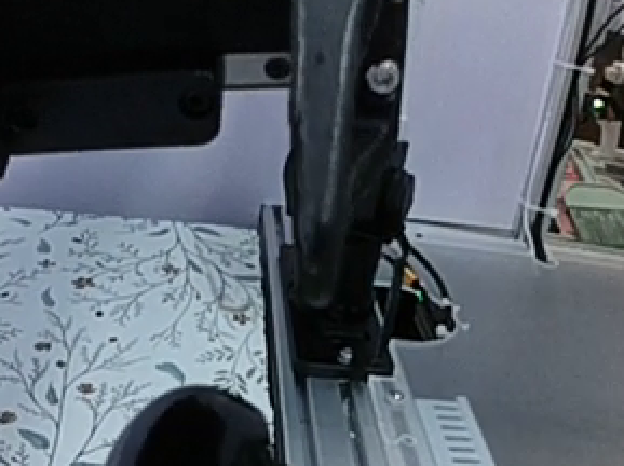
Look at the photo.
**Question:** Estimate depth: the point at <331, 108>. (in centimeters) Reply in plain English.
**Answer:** Seen from the camera, the point at <331, 108> lies at a depth of 9.2 centimeters.

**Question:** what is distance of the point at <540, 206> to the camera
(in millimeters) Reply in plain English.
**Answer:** The z-distance from the camera to the point at <540, 206> is 774 millimeters.

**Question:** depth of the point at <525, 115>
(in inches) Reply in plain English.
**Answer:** The estimated depth of the point at <525, 115> from the camera is 29.4 inches.

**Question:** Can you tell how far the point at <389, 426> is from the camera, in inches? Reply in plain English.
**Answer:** The estimated depth of the point at <389, 426> from the camera is 17.5 inches.

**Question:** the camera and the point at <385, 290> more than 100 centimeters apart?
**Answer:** No

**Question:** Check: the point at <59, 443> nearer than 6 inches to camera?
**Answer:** No

